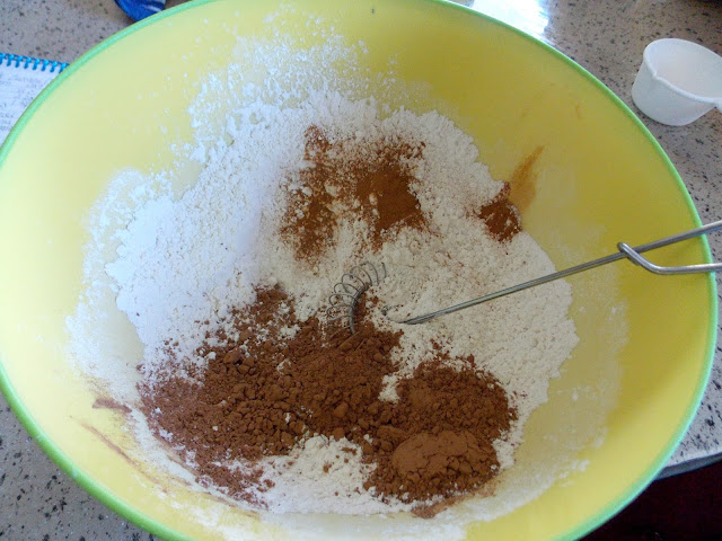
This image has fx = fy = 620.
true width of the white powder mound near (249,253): 10 inches
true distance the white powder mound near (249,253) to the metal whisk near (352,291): 2 inches
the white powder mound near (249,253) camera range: 13 inches
